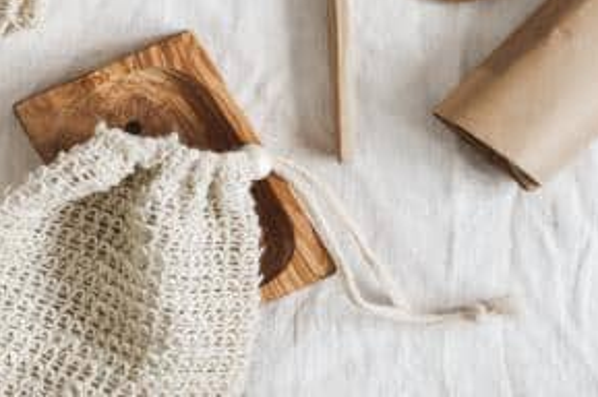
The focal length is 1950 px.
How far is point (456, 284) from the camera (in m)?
0.888
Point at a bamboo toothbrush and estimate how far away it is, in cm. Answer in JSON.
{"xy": [338, 15], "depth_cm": 88.3}
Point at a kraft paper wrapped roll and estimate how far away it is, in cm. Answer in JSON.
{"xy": [574, 67], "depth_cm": 84.6}
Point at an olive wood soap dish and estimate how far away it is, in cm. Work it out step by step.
Pixel: (197, 123)
Edge pixels: (90, 73), (334, 267)
Apparent size = sqrt((334 - 90)^2 + (267 - 73)^2) = 312 px
Actual size ≈ 14.2 cm
Distance from the camera = focal length * actual size / apparent size = 1950 * 14.2 / 312 = 88.8 cm
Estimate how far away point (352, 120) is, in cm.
88.9
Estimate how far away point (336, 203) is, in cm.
87.5
